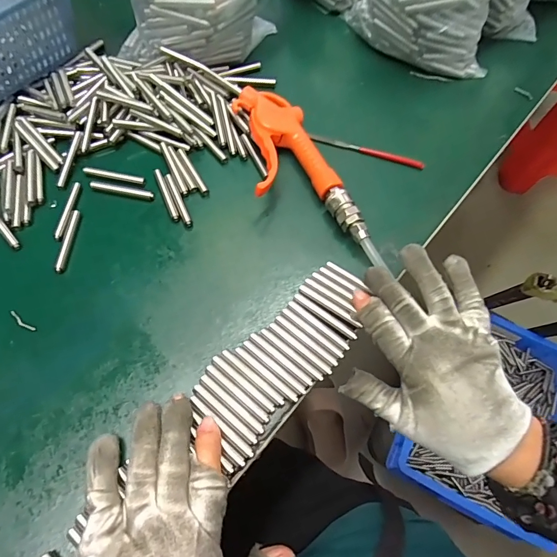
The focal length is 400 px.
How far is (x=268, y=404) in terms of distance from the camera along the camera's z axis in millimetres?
284

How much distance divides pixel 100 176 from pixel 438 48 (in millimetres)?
376

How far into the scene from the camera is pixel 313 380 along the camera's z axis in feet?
0.959

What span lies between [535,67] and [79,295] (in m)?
0.559

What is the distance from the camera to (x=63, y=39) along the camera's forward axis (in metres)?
0.420

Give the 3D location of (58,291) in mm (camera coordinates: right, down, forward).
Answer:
(-178, 11, 324)

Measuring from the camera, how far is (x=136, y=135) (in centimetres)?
39.4

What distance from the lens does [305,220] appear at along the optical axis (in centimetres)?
36.5

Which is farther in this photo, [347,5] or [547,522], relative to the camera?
[347,5]

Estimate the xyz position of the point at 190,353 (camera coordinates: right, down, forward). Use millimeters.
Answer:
(-68, 57, 306)

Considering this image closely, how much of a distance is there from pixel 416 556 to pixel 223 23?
53.4cm

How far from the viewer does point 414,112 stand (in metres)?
0.464

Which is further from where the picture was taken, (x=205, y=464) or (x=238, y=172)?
(x=238, y=172)

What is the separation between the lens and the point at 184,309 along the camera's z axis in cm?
32.1

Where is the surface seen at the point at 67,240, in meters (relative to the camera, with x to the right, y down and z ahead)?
(-0.180, -0.032, 0.342)

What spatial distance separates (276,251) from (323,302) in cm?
6.5

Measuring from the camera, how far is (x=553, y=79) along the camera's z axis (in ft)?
1.505

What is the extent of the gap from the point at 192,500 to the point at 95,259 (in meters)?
0.206

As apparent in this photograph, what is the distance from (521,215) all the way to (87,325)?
1.521 meters

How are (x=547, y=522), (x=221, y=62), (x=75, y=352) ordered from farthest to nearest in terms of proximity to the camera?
(x=221, y=62)
(x=75, y=352)
(x=547, y=522)

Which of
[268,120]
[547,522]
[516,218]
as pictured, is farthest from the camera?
[516,218]

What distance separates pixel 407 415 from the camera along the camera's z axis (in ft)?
0.914

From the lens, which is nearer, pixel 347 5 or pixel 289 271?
pixel 289 271
